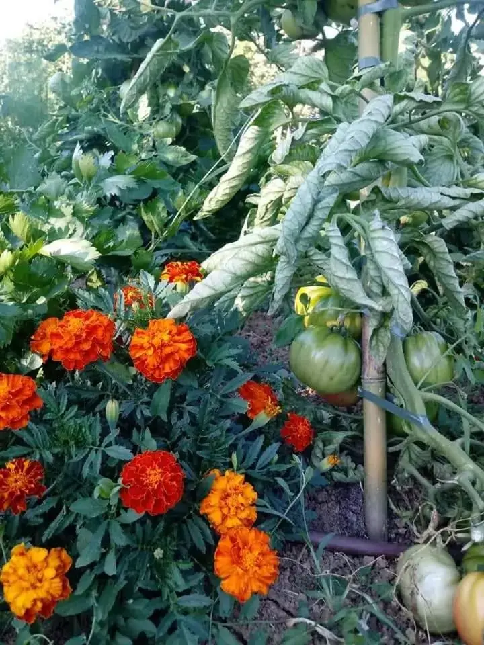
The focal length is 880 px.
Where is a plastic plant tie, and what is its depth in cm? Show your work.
Pixel: (394, 408)
Opposite edges: (357, 390), (431, 424)
Span in pixels = sqrt((431 - 357)**2 + (424 - 390)**2) = 81 px
True span ~ 7.8 cm
Depth = focal length * true span / span in pixels = 880 * 7.8 / 81 = 84.7 cm
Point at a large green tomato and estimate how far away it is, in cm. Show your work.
Pixel: (325, 360)
Opposite edges: (292, 342), (359, 377)
Span in pixels = sqrt((359 - 292)**2 + (377 - 342)**2) = 76 px
True span ~ 7.7 cm
Depth = focal length * true span / span in pixels = 880 * 7.7 / 76 = 89.2 cm
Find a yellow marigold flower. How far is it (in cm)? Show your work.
Pixel: (230, 502)
Opposite edges: (225, 532), (232, 471)
Span in pixels = sqrt((232 - 225)**2 + (532 - 471)**2) = 61 px
True span ~ 5.7 cm
Depth = focal length * true span / span in pixels = 880 * 5.7 / 61 = 82.2 cm
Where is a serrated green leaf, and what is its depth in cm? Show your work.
Pixel: (391, 272)
Opposite edges: (375, 214), (407, 332)
Span in pixels = sqrt((407 - 375)**2 + (332 - 214)**2) = 122 px
True span ~ 10.3 cm
Depth = focal length * true span / span in pixels = 880 * 10.3 / 122 = 74.3 cm
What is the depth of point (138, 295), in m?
0.931
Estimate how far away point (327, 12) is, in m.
0.932
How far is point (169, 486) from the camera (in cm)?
77.9
